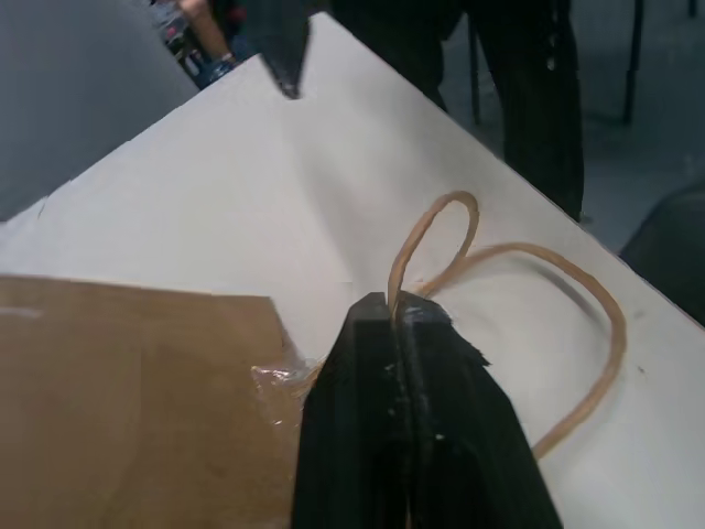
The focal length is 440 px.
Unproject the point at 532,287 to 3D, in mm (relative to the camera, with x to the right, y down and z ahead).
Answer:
(66, 7, 158)

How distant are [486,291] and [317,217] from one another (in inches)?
4.49

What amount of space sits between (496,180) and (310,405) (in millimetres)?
167

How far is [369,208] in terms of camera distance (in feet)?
0.762

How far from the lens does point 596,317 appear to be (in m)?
0.141

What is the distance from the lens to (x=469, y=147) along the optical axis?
229 millimetres

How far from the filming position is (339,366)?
0.069 meters

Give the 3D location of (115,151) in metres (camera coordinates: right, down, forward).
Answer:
(-0.275, -0.134, 0.499)

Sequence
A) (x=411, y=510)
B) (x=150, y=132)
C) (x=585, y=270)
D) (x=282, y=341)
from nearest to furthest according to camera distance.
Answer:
(x=411, y=510), (x=585, y=270), (x=282, y=341), (x=150, y=132)

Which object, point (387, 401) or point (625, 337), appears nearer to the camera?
point (387, 401)

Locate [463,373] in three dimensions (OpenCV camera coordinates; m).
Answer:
(0.017, 0.016, 0.067)

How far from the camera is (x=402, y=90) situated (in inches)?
11.50

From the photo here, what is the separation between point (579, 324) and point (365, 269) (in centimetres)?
9.5

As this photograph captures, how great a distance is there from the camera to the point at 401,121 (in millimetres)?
271

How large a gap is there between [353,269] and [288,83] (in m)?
0.103

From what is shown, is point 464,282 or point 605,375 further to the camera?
point 464,282

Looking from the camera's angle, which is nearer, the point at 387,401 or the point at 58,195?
the point at 387,401

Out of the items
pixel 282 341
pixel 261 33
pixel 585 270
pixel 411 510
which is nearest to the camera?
pixel 411 510

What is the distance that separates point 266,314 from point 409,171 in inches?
4.31

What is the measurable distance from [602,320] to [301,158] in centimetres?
21.4

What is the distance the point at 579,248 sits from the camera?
15.8 centimetres

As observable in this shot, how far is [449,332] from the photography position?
0.250 ft

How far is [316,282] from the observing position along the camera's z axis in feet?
0.697
